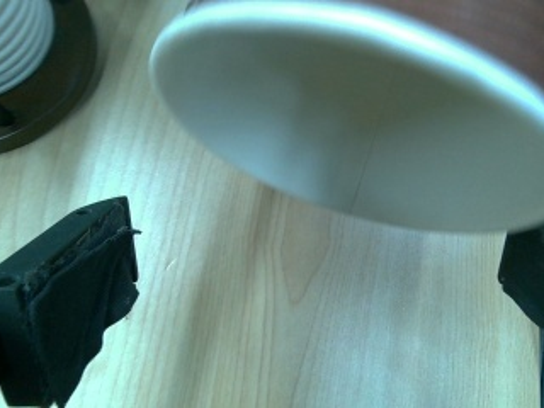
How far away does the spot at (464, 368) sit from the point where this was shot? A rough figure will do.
around 17 cm
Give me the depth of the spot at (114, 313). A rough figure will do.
around 8 cm
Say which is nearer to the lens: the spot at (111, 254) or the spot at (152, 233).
the spot at (111, 254)
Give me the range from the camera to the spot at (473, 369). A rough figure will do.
around 17 cm
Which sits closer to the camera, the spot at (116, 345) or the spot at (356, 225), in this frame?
the spot at (116, 345)
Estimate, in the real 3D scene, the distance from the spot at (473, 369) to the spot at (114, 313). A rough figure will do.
around 16 cm
